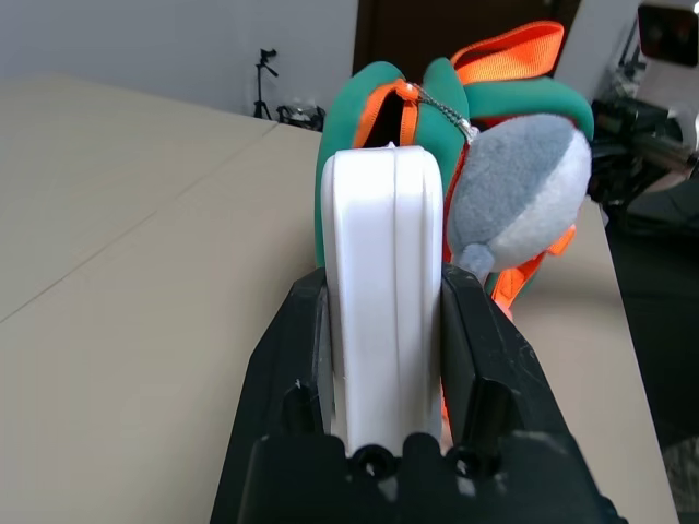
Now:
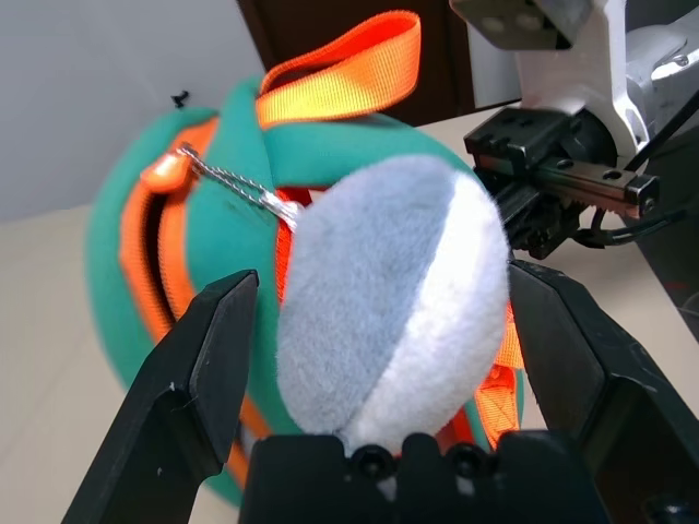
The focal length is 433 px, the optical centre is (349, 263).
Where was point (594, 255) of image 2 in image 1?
[600, 292]
